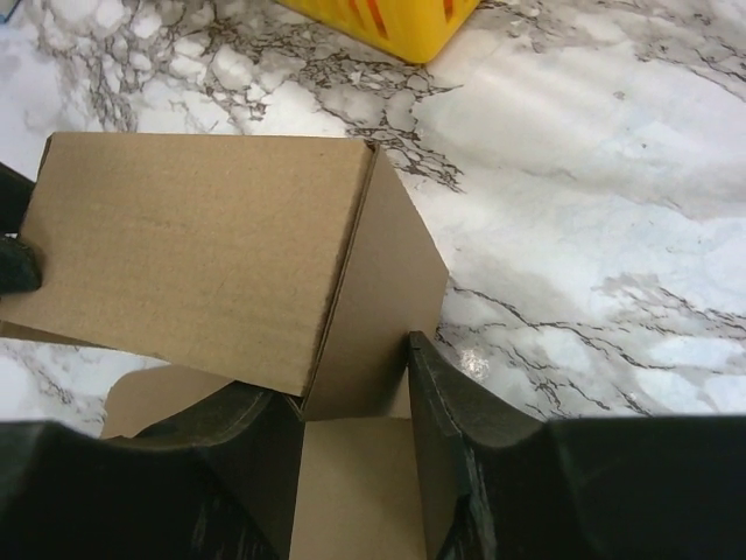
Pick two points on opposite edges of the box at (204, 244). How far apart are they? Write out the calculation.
Actual size: about 13.8 cm
Edges: (33, 197), (440, 309)
Size in the image = sqrt((440 - 33)^2 + (309 - 197)^2) = 422 px
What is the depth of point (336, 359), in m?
0.102
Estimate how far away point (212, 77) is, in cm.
27.7
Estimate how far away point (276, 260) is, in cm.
10.2
